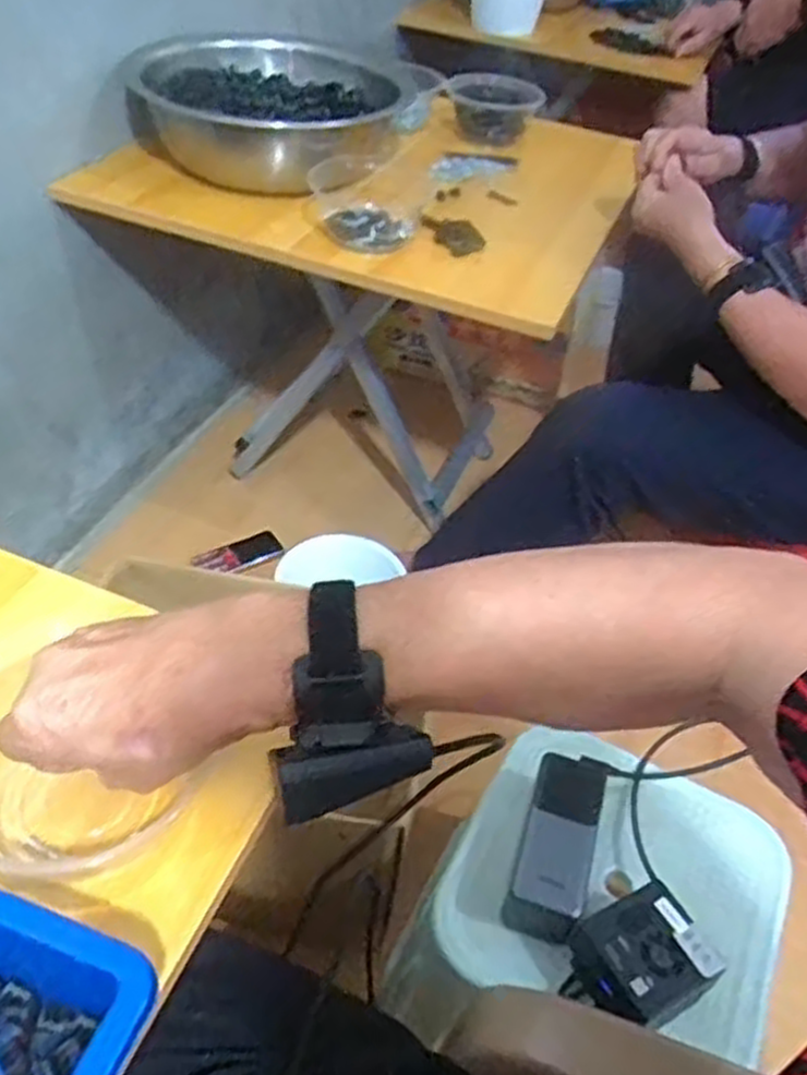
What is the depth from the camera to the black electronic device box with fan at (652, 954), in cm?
60.4
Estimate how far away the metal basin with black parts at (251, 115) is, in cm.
104.8
